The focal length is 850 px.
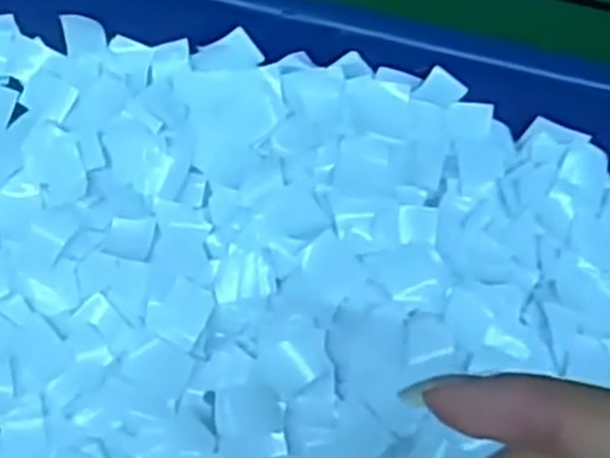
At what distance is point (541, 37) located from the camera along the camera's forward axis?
39.8cm

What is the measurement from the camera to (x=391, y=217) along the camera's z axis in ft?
0.904

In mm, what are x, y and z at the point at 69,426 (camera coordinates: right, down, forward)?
(-76, 63, 272)

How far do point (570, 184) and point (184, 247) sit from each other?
13.1 centimetres

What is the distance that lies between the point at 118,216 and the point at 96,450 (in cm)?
7.5

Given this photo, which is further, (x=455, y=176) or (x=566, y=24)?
(x=566, y=24)

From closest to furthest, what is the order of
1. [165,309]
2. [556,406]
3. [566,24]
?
1. [556,406]
2. [165,309]
3. [566,24]

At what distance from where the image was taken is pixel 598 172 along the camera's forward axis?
303mm

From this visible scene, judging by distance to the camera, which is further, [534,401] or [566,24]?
[566,24]

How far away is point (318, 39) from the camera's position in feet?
0.920

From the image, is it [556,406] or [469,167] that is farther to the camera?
[469,167]

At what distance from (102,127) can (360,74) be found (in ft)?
0.295

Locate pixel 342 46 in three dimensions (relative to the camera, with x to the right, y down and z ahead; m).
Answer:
(0.012, -0.060, 0.281)

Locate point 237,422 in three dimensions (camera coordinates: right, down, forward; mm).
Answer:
(-21, 59, 263)

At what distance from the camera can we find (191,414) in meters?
0.266

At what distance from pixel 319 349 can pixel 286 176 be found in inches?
2.20

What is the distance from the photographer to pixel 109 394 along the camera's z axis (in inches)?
10.53

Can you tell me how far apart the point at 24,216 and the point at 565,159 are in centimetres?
18.4

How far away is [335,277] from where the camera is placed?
0.269 meters

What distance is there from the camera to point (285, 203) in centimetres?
27.5

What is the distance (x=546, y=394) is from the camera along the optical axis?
165mm

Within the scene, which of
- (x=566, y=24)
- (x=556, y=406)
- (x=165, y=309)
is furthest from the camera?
(x=566, y=24)

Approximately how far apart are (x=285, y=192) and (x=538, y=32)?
0.605ft
